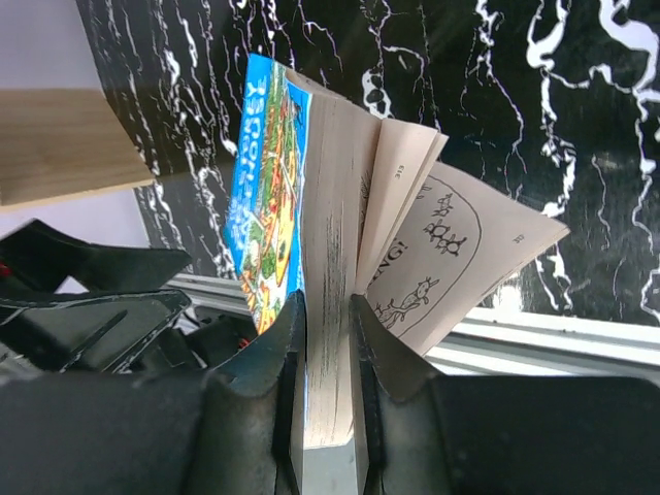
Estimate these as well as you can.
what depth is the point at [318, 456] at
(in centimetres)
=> The point at [318, 456] sits about 56.1 cm away.
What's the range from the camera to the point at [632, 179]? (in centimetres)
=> That's 23.5 cm.
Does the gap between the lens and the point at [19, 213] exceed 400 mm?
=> yep
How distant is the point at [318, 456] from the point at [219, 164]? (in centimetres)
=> 41.8 cm or so.
